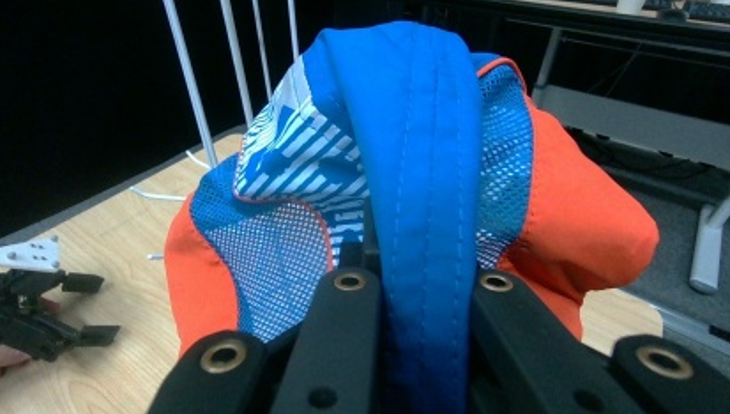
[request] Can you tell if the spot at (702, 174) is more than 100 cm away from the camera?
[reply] Yes
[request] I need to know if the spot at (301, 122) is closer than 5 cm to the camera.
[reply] No
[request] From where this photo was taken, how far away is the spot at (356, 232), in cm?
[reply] 11.5 cm
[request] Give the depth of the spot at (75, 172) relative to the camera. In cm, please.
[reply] 152.0 cm
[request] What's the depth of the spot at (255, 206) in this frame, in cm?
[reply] 12.8 cm
